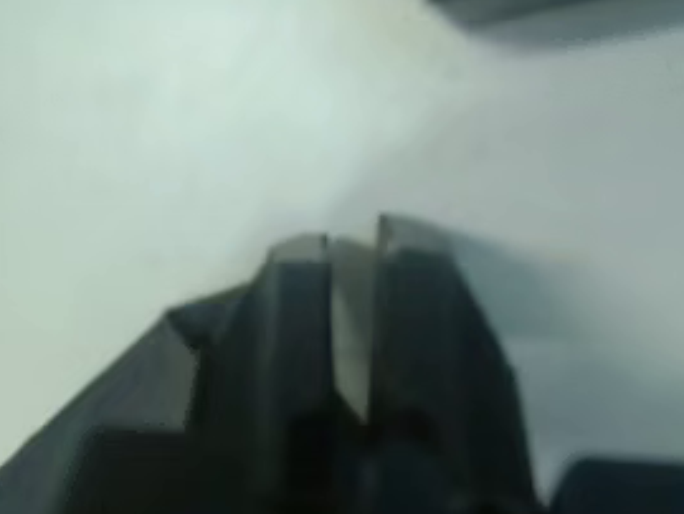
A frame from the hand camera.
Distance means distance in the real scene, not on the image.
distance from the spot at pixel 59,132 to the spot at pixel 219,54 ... 3.5 cm.
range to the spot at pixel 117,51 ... 13.0 cm.
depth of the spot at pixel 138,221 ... 13.3 cm.
